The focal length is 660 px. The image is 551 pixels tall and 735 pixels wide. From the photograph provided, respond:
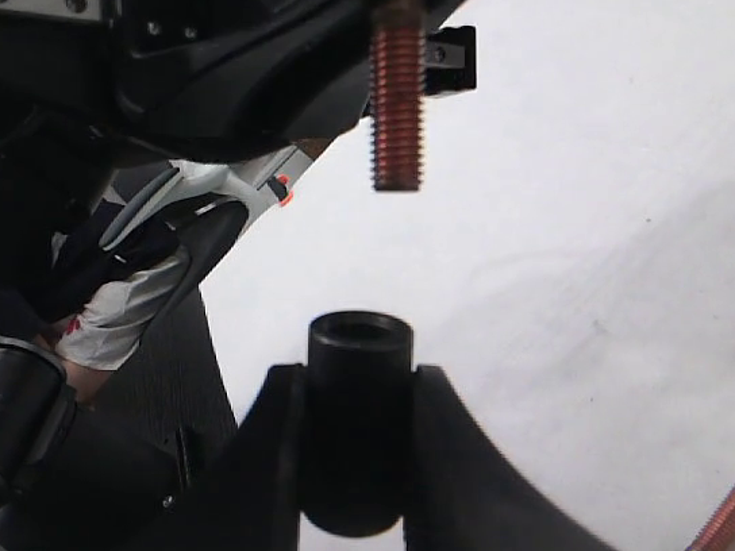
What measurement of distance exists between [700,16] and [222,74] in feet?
1.251

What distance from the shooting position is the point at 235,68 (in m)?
0.121

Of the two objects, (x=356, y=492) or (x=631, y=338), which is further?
(x=631, y=338)

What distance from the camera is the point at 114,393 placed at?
667 millimetres

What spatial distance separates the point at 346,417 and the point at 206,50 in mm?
72

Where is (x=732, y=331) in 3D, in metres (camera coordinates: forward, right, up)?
(0.269, 0.144, -0.022)

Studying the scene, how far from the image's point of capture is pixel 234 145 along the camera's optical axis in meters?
0.141

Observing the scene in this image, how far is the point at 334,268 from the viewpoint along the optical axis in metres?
0.520

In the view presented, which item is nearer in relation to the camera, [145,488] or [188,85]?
[188,85]

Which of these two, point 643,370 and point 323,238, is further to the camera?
point 323,238

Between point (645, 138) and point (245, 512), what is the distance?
353 millimetres

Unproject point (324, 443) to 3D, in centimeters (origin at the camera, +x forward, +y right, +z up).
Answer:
(11.3, -0.7, -2.8)

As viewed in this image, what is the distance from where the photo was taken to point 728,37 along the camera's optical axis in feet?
1.224

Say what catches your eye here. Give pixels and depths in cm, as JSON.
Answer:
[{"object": "sleeve", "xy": [360, 415], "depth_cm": 11.1}]

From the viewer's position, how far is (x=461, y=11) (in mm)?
671

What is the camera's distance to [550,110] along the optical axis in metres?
0.449

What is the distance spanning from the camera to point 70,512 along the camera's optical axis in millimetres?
426

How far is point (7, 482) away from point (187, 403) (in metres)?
0.161
